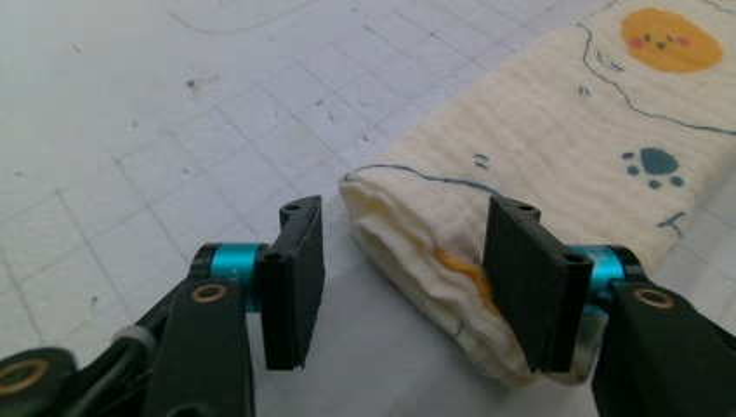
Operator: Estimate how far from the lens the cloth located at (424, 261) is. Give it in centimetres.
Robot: 8.7 cm.
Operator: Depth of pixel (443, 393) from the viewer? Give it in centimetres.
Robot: 9.2 cm.
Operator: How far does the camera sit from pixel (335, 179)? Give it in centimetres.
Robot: 12.5 cm.
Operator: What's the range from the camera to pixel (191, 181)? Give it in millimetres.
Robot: 123 mm.
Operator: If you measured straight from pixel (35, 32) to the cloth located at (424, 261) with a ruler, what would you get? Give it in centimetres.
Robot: 19.6 cm.
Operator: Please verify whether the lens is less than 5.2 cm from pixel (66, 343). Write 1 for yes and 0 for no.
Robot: 0
